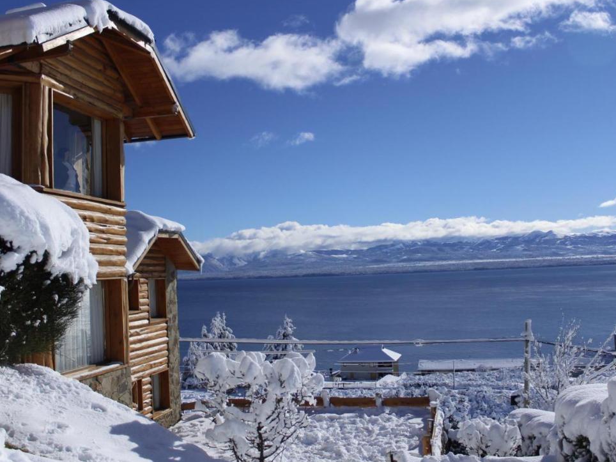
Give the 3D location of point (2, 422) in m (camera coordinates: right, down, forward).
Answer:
(-2.53, 1.58, 5.21)

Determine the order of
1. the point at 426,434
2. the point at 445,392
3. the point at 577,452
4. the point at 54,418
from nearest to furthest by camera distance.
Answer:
the point at 577,452 → the point at 54,418 → the point at 426,434 → the point at 445,392

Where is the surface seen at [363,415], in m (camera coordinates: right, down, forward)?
(1.09, 3.60, 12.16)

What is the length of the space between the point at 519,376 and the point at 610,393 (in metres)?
35.3

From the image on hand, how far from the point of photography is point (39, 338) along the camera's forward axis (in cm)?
513

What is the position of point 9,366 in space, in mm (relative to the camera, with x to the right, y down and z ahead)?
(-3016, 1369, 6345)

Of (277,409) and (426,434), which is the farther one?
(426,434)

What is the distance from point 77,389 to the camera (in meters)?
6.48

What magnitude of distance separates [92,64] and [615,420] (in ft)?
25.4

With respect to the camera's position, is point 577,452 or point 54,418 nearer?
point 577,452

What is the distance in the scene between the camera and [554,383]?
12649 millimetres

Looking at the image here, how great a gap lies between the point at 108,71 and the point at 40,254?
5.19 m

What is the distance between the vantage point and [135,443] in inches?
224

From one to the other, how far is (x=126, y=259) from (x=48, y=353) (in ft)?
9.30

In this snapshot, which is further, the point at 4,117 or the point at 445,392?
the point at 445,392

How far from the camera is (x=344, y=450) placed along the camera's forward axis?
9.76 metres

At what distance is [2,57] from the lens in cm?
689

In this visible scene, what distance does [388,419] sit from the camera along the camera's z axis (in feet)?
38.9

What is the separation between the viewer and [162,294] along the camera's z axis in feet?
42.3

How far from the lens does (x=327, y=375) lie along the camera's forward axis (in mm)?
38592

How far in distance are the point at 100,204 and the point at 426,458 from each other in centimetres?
555

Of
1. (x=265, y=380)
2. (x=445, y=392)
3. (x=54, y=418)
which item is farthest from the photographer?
(x=445, y=392)

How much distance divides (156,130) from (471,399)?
399 inches
